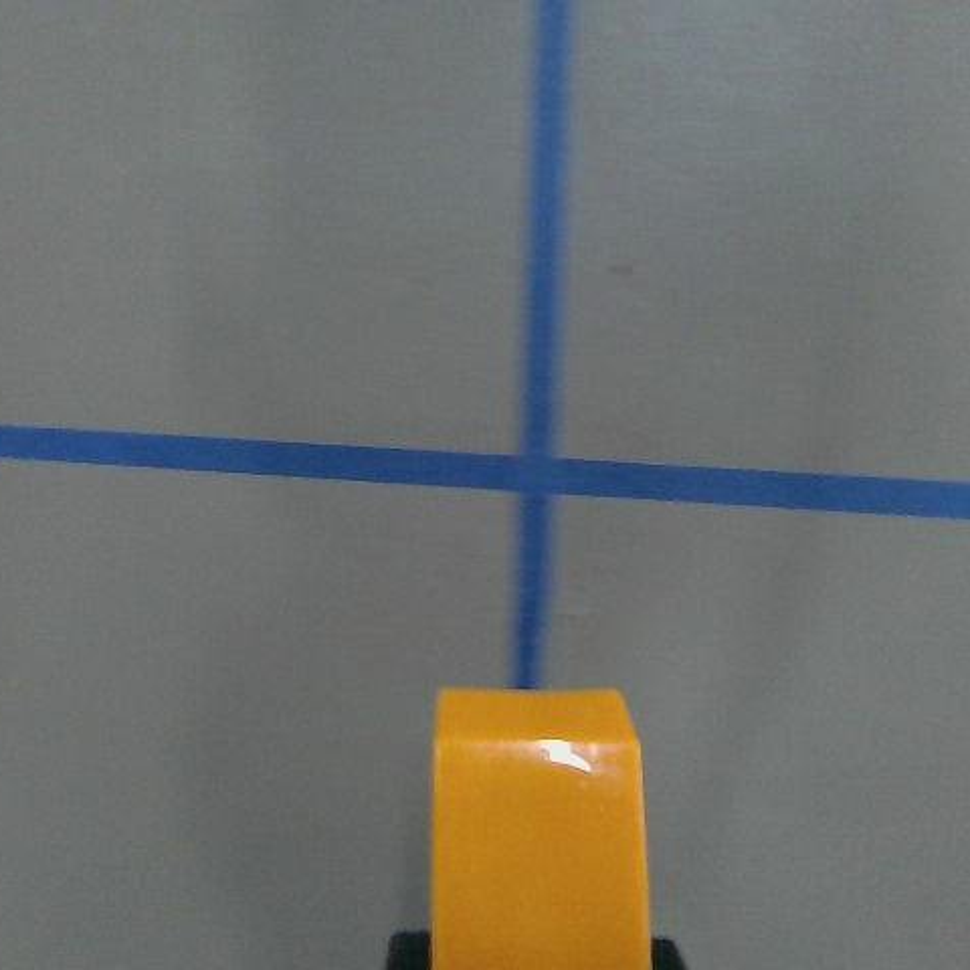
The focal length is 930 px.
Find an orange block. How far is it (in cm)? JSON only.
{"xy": [538, 772], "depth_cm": 13.7}
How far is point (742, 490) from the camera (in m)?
0.26
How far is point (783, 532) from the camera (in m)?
0.26
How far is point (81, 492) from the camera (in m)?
0.28
